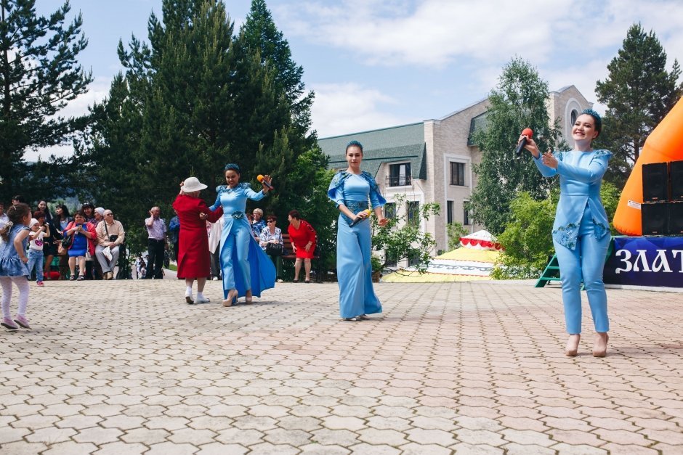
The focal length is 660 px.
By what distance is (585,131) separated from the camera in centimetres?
609

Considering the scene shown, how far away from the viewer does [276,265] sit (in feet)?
63.4

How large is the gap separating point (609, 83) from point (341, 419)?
55130 millimetres

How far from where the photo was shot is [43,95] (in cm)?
2888

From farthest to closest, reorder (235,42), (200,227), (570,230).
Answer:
(235,42) → (200,227) → (570,230)

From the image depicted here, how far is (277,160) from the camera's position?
25.4 metres

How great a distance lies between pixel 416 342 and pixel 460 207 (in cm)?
4249

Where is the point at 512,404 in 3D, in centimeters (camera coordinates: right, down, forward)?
(109, 112, 417)

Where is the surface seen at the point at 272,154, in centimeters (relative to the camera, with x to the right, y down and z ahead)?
(-272, -287, 2575)

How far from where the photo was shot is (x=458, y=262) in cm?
3534

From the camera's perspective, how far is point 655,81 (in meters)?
51.2

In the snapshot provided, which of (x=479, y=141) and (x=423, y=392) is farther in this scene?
(x=479, y=141)

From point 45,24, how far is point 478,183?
2806cm

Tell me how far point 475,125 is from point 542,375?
45274mm

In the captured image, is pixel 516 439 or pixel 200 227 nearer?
pixel 516 439

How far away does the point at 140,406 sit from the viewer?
4.14 m

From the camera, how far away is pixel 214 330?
751 cm

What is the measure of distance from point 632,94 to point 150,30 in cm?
3689

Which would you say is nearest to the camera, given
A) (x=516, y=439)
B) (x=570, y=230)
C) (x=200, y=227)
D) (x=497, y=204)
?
(x=516, y=439)

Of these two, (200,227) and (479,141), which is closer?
(200,227)

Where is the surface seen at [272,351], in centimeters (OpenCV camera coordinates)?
(-64, 115, 608)

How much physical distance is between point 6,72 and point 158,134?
7440 millimetres

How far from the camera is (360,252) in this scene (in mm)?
8516
